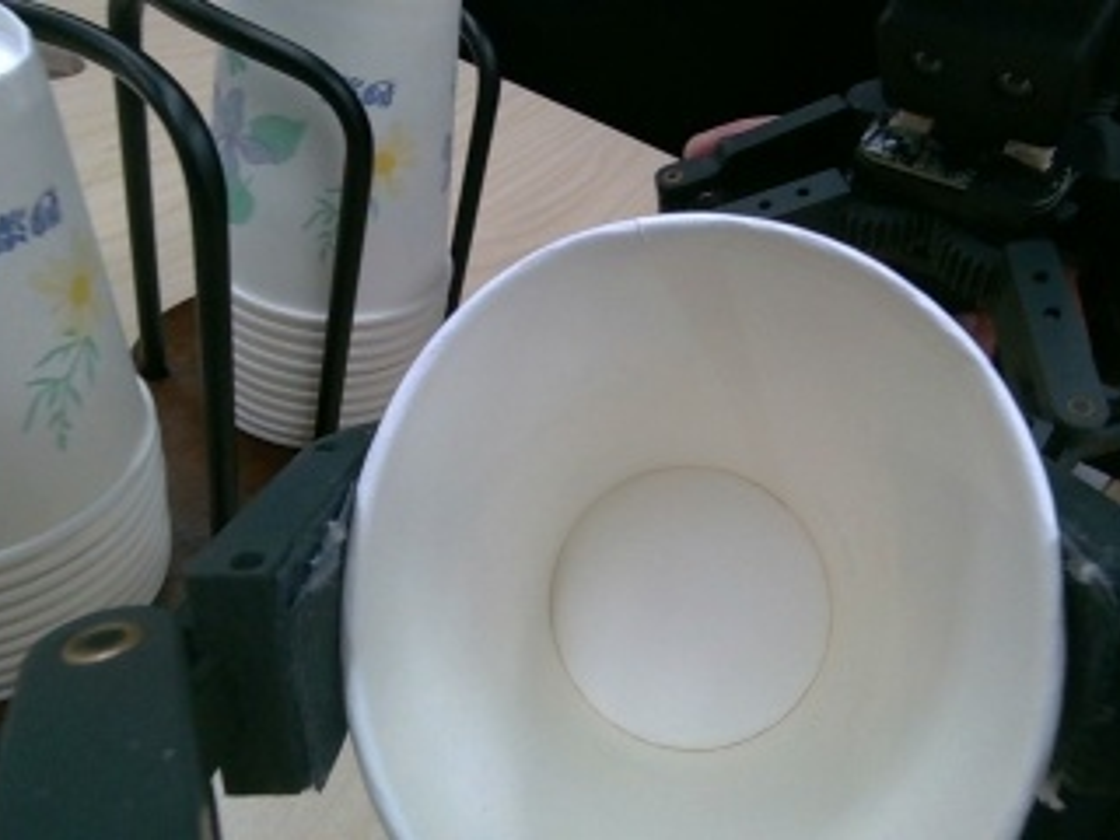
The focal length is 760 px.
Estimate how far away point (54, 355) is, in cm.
12.7
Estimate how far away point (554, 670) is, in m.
0.107
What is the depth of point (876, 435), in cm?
8.8
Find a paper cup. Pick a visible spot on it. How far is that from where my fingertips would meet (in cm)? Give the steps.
Where the fingertips would meet: at (650, 470), depth ≈ 11.4 cm
Paper cup: at (701, 579), depth ≈ 11.0 cm
Ahead = object depth - fingertip depth = 11.0 - 11.4 = -0.4 cm
Right of the fingertips ≈ 0.7 cm
Down from the fingertips ≈ 1.5 cm
Total distance = √(ahead² + right² + down²) = √((-0.4)² + 0.7² + 1.5²) = 1.7 cm
